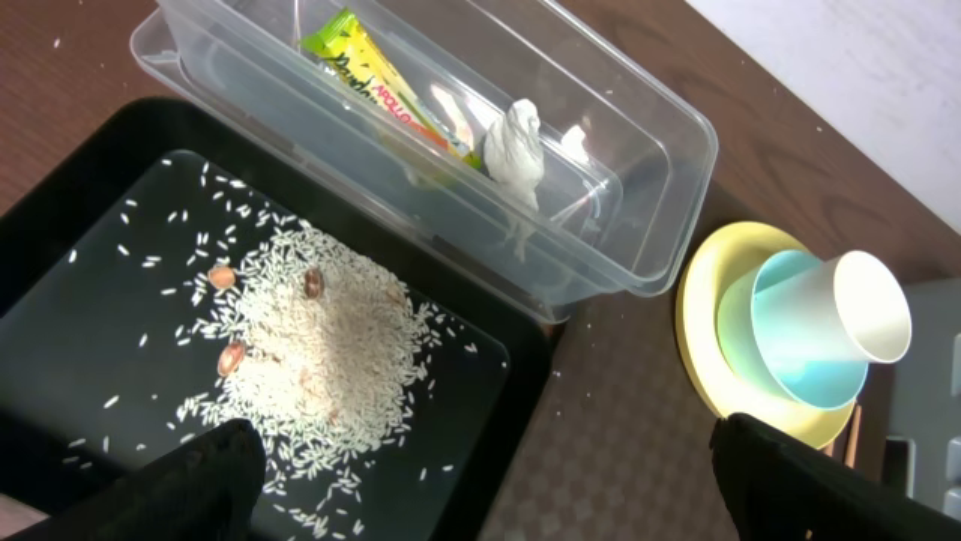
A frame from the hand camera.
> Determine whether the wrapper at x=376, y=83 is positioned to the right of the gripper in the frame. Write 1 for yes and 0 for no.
0
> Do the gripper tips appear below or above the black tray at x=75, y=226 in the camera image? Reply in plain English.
The gripper tips appear below the black tray at x=75, y=226 in the camera image.
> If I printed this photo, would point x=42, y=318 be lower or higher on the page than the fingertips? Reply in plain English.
Point x=42, y=318 is higher in the photo.
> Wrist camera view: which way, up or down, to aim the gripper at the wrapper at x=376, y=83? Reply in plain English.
It's up.
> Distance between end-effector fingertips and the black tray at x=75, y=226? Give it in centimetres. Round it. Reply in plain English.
I estimate 27cm.
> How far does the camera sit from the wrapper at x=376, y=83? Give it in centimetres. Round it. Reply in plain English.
Roughly 32cm from the viewpoint.
